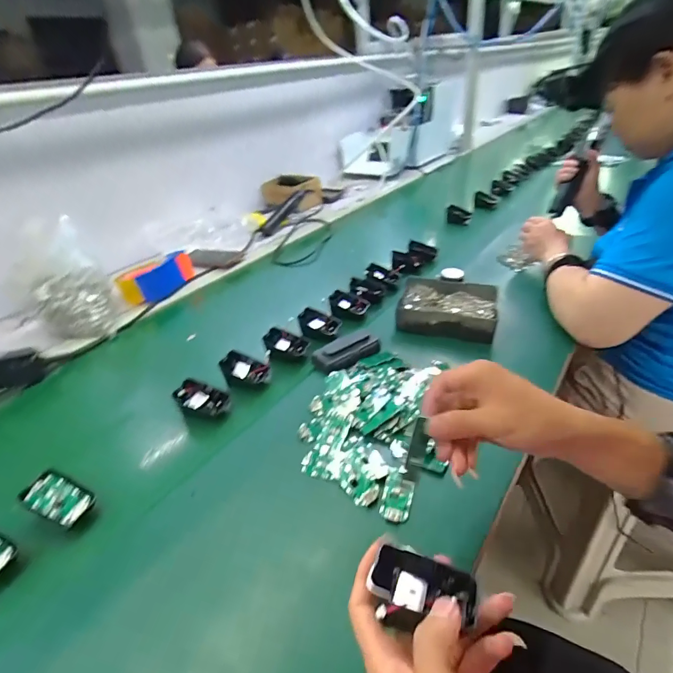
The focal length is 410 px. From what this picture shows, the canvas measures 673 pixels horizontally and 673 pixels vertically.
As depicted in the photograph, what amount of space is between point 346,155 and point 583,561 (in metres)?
1.588

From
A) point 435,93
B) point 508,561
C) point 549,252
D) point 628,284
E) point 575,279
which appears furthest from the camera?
point 435,93

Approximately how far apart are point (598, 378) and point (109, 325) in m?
0.906

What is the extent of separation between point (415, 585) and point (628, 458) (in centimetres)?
20.9

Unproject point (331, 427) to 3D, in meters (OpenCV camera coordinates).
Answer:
(-0.006, 0.113, 0.510)

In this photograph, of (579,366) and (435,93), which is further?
(435,93)

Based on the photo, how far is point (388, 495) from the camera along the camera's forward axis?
1.415 feet

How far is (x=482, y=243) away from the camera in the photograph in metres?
1.312

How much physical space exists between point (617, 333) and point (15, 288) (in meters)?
1.068

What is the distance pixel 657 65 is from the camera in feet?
1.960

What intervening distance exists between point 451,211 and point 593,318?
59.3 cm

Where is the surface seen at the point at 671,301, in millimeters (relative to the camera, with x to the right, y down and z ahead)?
(466, -49, 572)

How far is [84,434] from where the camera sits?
2.391ft

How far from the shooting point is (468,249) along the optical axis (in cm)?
131.3

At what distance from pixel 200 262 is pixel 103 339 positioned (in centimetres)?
35.5

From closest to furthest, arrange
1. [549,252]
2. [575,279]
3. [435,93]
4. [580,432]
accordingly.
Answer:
[580,432], [575,279], [549,252], [435,93]

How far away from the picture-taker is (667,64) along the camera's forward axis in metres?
0.600

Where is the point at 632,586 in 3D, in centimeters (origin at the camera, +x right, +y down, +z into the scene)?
(63.5, 53.6, 88.2)

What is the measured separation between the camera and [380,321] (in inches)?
28.31

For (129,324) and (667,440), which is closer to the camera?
(667,440)

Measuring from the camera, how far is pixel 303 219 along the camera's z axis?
1263mm

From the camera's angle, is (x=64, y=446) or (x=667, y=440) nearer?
(x=667, y=440)

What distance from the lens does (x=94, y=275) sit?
2.394 feet
